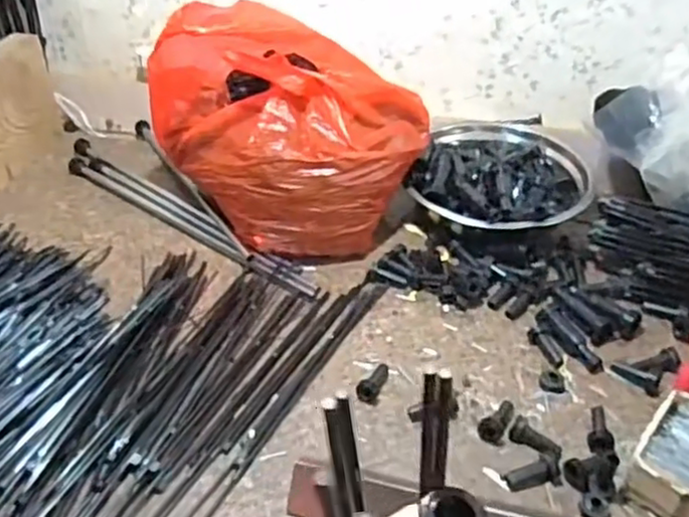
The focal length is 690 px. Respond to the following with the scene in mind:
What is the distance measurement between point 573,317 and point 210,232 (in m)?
0.375

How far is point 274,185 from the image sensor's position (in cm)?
65.7

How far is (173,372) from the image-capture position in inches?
22.59

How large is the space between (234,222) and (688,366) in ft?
1.396

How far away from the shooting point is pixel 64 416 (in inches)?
20.71

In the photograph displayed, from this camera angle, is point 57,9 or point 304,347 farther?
point 57,9

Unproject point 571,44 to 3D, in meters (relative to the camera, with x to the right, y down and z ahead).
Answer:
(0.255, -0.241, 0.784)

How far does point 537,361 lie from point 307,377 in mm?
199

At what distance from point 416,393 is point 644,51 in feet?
1.564

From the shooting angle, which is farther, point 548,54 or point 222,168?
point 548,54

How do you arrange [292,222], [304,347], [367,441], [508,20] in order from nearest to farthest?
1. [367,441]
2. [304,347]
3. [292,222]
4. [508,20]

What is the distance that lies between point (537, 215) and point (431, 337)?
0.163 metres

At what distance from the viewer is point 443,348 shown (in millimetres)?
613

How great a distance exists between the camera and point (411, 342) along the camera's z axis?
0.618 metres

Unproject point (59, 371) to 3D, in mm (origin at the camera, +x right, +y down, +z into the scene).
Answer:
(-231, 91, 549)

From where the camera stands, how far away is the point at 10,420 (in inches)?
20.43

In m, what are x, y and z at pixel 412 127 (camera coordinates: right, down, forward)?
(0.068, -0.132, 0.694)

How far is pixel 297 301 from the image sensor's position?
2.124ft

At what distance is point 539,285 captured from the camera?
662mm

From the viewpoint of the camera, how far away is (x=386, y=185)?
0.683 m

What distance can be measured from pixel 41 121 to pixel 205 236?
0.295 metres

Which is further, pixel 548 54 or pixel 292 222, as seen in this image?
pixel 548 54

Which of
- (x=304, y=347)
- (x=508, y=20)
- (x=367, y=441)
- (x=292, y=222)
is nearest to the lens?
(x=367, y=441)
